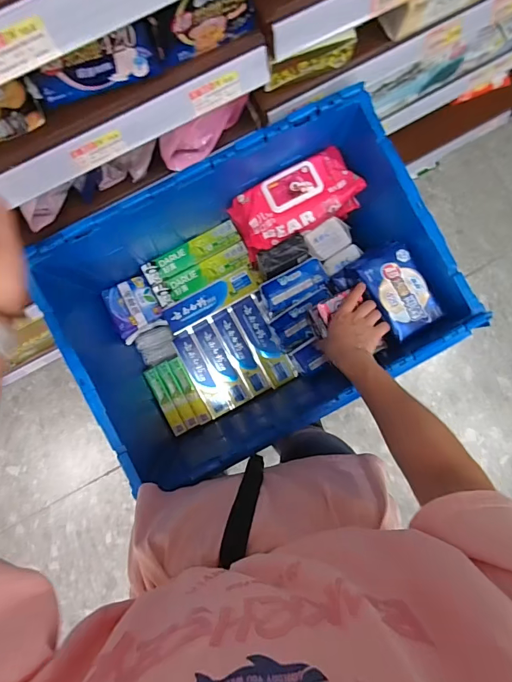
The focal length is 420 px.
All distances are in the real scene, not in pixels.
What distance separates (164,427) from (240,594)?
599mm

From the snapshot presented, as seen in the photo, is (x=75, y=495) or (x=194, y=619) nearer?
(x=194, y=619)

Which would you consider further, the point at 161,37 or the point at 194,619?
the point at 161,37

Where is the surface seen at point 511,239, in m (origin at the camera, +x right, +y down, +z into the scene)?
(0.900, -0.359, 1.471)

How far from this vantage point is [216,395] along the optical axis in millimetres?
866

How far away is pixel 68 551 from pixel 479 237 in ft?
5.760

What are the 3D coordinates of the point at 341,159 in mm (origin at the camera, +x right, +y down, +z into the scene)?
(150, -318, 730)

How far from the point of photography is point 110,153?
515 mm

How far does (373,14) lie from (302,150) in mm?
233

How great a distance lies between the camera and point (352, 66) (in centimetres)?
64.5

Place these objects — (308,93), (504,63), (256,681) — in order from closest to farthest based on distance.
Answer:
1. (256,681)
2. (308,93)
3. (504,63)

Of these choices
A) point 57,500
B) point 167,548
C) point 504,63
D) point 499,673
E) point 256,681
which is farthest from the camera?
point 57,500

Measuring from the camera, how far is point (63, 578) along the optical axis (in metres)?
1.373

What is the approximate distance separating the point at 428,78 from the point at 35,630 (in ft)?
3.560

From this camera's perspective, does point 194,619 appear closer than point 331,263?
Yes

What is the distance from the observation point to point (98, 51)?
0.432 meters

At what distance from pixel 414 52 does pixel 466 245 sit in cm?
90.4

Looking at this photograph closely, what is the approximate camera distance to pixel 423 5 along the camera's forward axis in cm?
58.7

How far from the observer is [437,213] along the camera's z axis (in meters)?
1.457

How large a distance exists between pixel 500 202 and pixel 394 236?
1.006m

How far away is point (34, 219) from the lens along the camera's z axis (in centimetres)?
62.9

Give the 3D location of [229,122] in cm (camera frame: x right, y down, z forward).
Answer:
(-4.1, -33.6, 64.4)

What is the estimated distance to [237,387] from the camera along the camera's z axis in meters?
0.868
